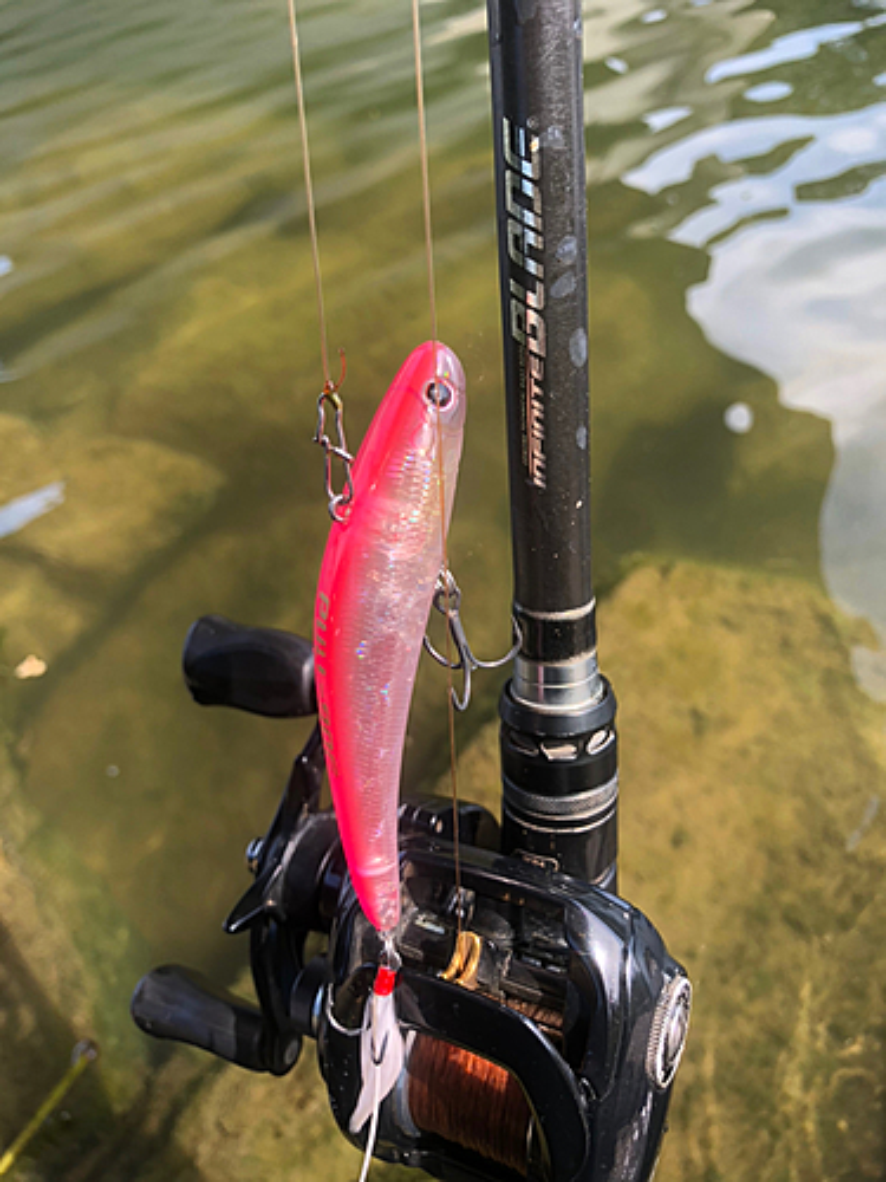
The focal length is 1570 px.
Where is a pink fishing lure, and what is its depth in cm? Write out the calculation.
Location: (386, 608)
Edges: (367, 916), (419, 348)
Span in the image = √((419 - 367)² + (916 - 348)²) = 570 px
True span ≈ 9.2 cm
Depth = focal length · true span / span in the image = 1570 · 9.2 / 570 = 25.3 cm
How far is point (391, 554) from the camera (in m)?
0.251
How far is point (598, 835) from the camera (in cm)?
31.8
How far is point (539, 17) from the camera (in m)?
0.247
